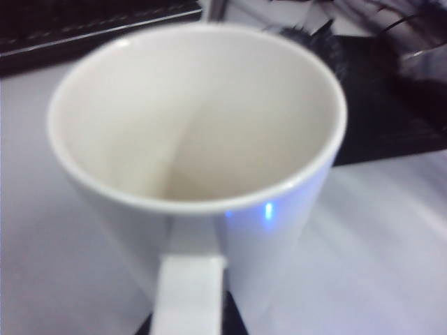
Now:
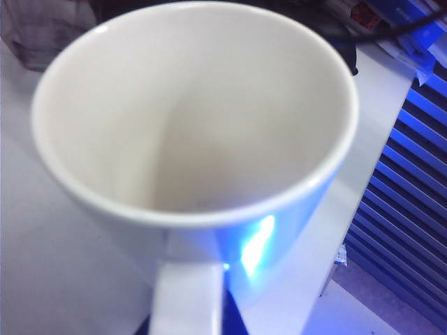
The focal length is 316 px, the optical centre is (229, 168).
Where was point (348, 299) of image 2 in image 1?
out of view
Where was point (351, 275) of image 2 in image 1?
out of view
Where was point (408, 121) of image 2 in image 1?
out of view
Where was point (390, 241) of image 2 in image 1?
out of view
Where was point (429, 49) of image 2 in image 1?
out of view
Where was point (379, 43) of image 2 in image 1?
out of view
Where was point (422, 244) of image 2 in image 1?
out of view
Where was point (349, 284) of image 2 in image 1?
out of view
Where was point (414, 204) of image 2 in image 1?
out of view
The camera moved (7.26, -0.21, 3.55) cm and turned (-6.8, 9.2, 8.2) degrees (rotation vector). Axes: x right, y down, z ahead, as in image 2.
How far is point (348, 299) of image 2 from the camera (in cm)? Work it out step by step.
Match in image 1: out of view, so can't triangulate
Estimated depth ~ 103.0 cm
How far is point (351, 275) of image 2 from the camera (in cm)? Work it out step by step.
Match in image 1: out of view, so can't triangulate
Estimated depth ~ 108.3 cm
